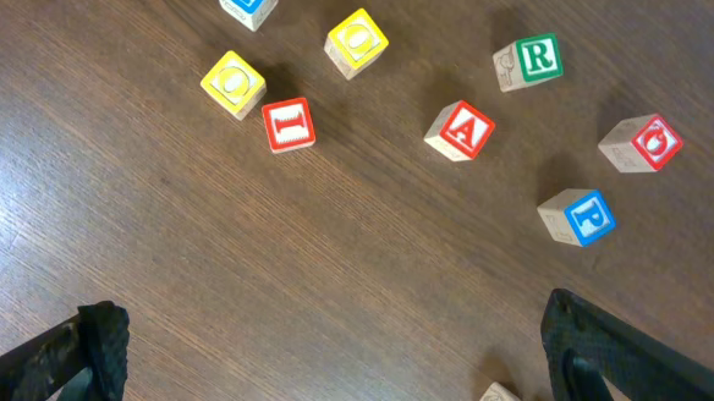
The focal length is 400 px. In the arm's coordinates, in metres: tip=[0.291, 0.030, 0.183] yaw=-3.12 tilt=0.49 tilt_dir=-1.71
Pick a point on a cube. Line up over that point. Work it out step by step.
Cube: pixel (638, 146)
Going straight down, the gripper lands at: (298, 234)
Offset right in the image ≈ 0.238 m
Offset up in the image ≈ 0.066 m
Image right, in the arm's axes = (cos(yaw), sin(yaw)) = (cos(-3.12), sin(-3.12)) = (-1.000, -0.022)
Image up, in the arm's axes = (-sin(yaw), cos(yaw)) = (0.022, -1.000)
Move = offset right * image right + offset up * image up = 0.238 * (-1.000, -0.022) + 0.066 * (0.022, -1.000) = (-0.237, -0.071) m
New position = tip + move = (0.291, 0.030) + (-0.237, -0.071) = (0.054, -0.041) m
Length of the move = sqrt((-0.237)^2 + (-0.071)^2) = 0.247 m
Lined up before moving (within 0.02 m)? 0.247 >= 0.02, so no
